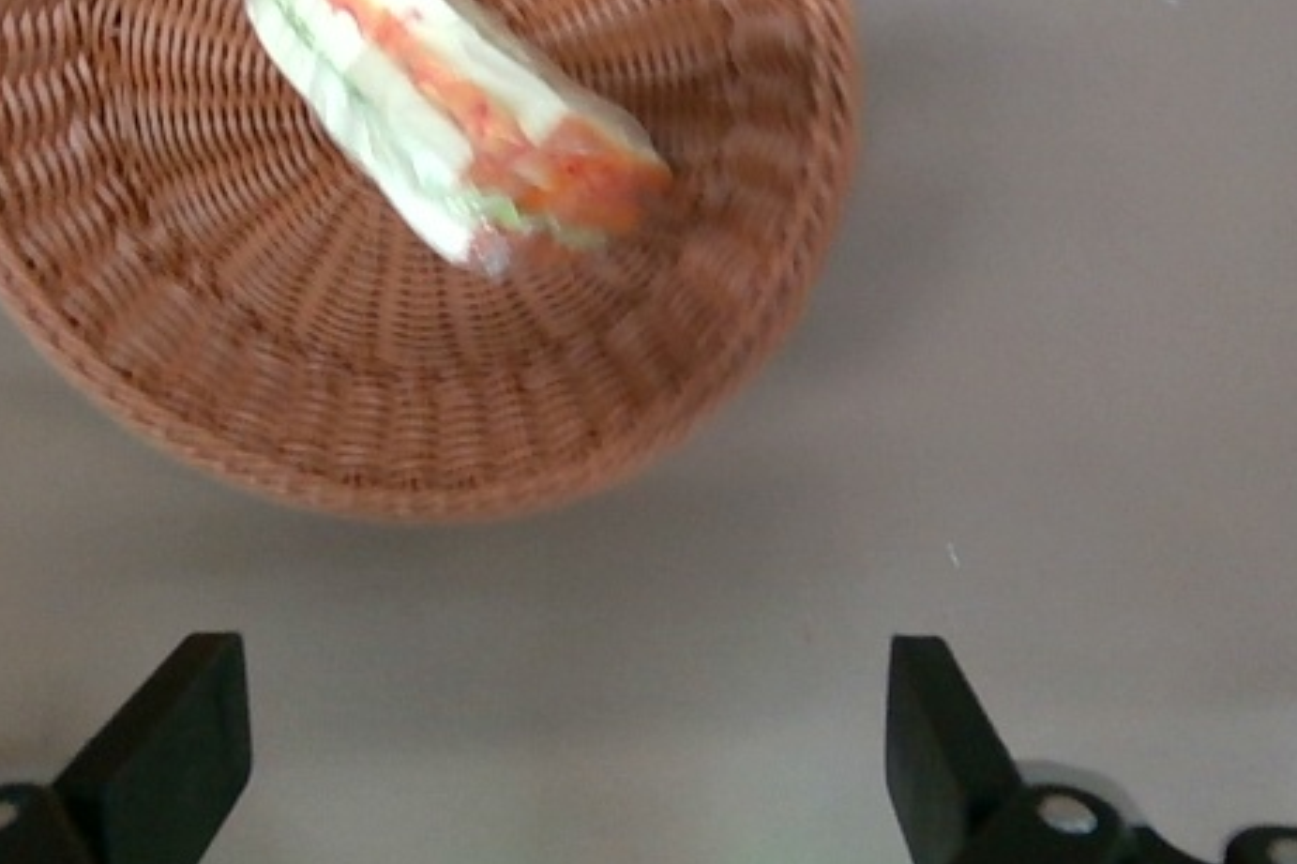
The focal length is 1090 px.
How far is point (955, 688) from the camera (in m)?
0.130
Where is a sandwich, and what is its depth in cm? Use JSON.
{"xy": [443, 91], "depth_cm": 29.4}
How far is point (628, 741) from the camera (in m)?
0.502
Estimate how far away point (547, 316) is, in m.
0.407
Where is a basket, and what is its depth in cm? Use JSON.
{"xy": [113, 257], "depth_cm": 38.6}
